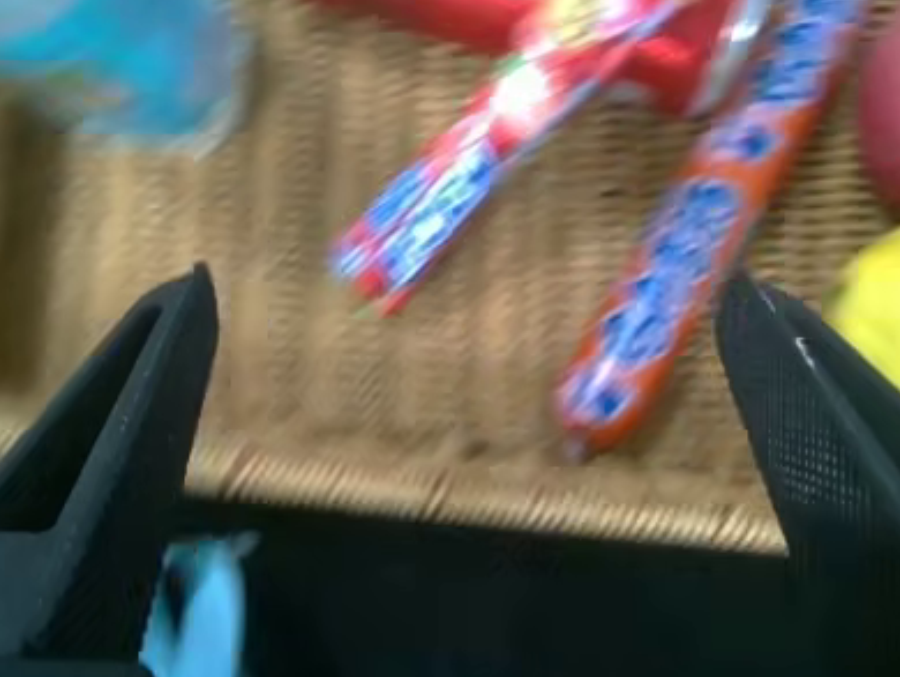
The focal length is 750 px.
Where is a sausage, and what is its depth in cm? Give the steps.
Pixel: (705, 248)
Opposite edges: (670, 193), (746, 237)
Size in pixels = √((746 − 670)² + (237 − 193)²) = 88 px
Real size ≈ 2.7 cm
Distance = focal length × real size / size in pixels = 750 × 2.7 / 88 = 23.0 cm
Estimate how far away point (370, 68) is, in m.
0.275
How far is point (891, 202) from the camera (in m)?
0.229
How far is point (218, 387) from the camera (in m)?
0.272
